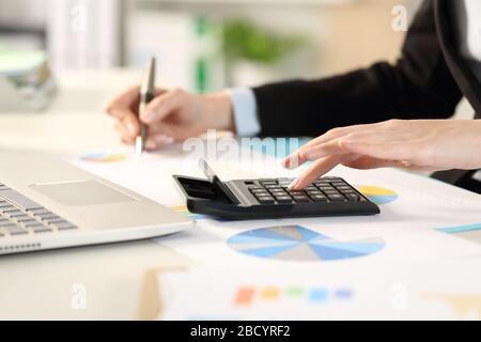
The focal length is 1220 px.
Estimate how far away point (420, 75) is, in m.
1.569
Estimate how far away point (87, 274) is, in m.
0.959
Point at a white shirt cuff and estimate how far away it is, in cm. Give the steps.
Position in the image: (245, 111)
Edges: (239, 88), (250, 136)
Size in pixels = √((250 − 239)² + (136 − 88)²) = 49 px
Physical size ≈ 6.2 cm
Distance = focal length × physical size / size in pixels = 1220 × 6.2 / 49 = 154.4 cm
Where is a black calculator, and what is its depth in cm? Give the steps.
Position in the image: (272, 197)
Edges: (182, 190), (378, 207)
Size in pixels = √((378 − 182)² + (207 − 190)²) = 197 px
Physical size ≈ 17.8 cm
Distance = focal length × physical size / size in pixels = 1220 × 17.8 / 197 = 110.2 cm
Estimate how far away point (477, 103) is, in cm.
138.0
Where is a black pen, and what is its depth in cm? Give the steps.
Position in the image: (144, 103)
Edges: (139, 155), (152, 57)
Size in pixels = √((152 − 139)² + (155 − 57)²) = 99 px
Physical size ≈ 11.9 cm
Distance = focal length × physical size / size in pixels = 1220 × 11.9 / 99 = 146.6 cm
